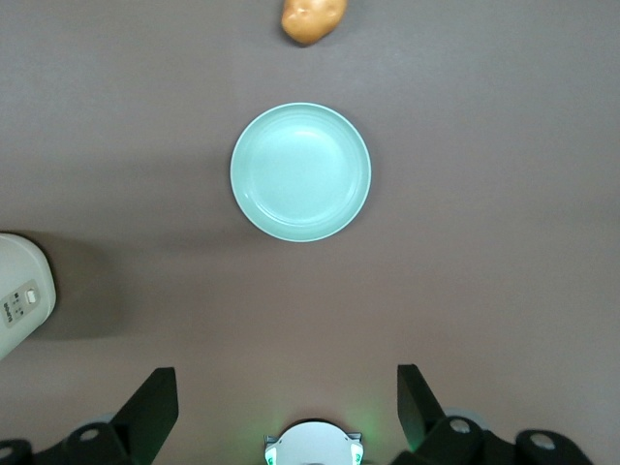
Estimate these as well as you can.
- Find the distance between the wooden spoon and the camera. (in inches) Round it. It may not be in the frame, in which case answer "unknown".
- unknown
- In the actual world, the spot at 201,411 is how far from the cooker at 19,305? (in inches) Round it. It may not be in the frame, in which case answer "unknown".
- The vector from the spot at 201,411 to the cooker at 19,305 has a length of 14 inches.
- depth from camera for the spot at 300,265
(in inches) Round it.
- From the viewpoint of this photo, the spot at 300,265 is 24 inches away.
